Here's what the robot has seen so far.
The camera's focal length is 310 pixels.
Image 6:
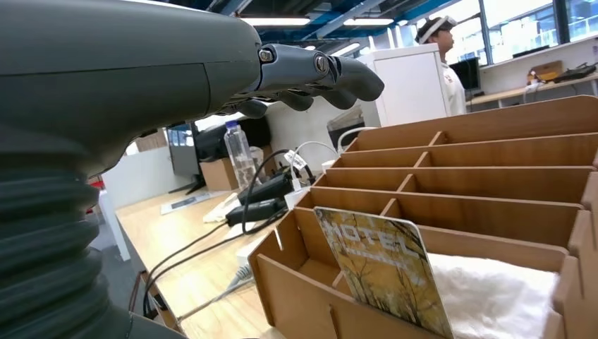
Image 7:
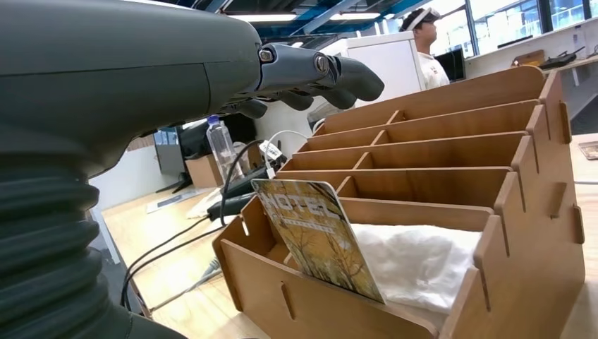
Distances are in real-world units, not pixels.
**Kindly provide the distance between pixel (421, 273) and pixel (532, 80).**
About 13.6 cm.

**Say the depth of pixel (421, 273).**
About 13.5 cm.

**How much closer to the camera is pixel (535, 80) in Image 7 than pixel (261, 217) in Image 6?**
48.4 cm.

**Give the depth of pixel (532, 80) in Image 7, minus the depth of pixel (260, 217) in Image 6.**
-48.3 cm.

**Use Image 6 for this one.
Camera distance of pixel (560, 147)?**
About 17.3 cm.

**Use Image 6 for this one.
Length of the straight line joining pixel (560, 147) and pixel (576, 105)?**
About 3.1 cm.

